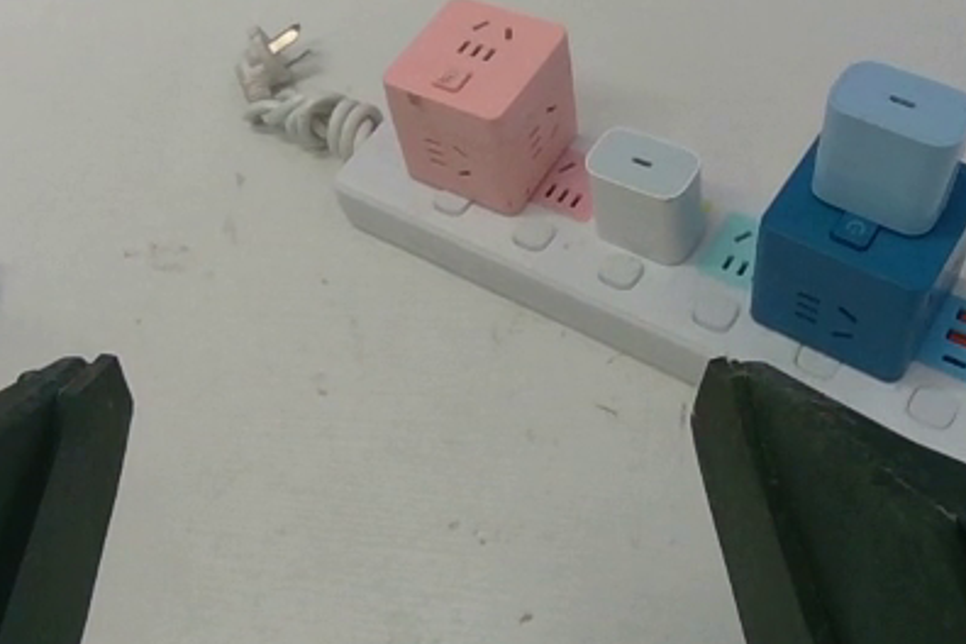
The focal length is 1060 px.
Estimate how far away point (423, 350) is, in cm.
46.4
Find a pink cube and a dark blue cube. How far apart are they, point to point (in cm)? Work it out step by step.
Pink cube: pixel (484, 74), depth ≈ 43.3 cm
Dark blue cube: pixel (850, 276), depth ≈ 35.5 cm
Offset across the image ≈ 14.4 cm
Depth offset = 43.3 - 35.5 = 7.8 cm
Total distance = √(offset across the image² + depth offset²) = √(14.4² + 7.8²) = 16.4 cm
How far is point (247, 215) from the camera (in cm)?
53.0
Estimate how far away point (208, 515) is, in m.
0.435
